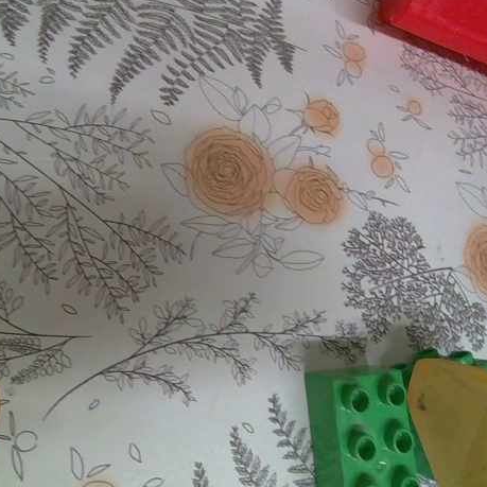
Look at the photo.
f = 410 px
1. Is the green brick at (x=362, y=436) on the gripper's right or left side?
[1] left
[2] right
2
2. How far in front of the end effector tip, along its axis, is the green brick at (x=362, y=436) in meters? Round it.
0.03 meters.
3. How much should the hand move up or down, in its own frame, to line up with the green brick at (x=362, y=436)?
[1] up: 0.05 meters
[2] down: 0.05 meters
2
